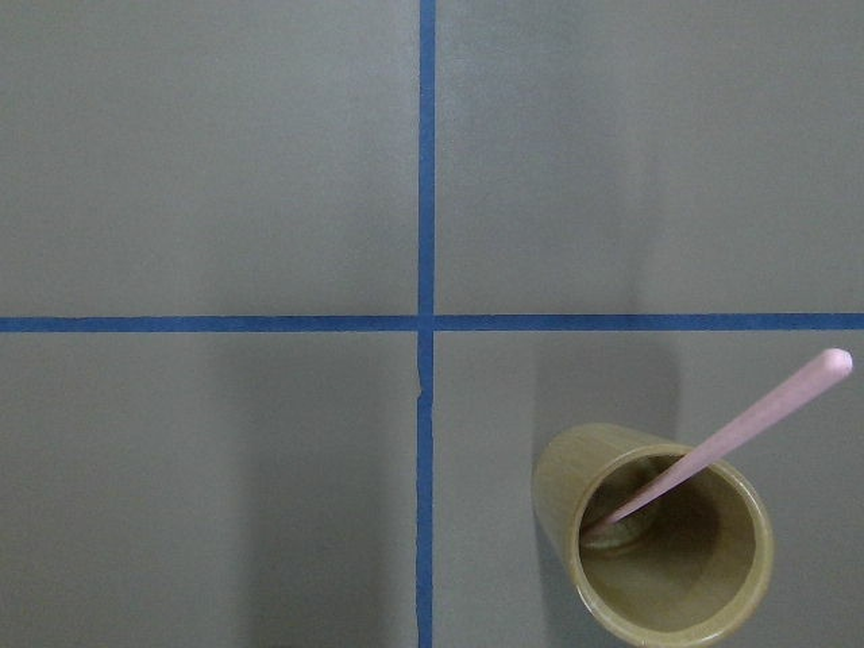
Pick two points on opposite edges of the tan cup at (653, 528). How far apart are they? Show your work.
True span ~ 8.1 cm
Endpoints: (572, 576), (742, 477)
Apparent span = sqrt((742 - 572)**2 + (576 - 477)**2) = 197 px
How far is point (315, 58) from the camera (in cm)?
40.4
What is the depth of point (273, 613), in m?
0.385
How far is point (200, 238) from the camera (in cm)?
40.0
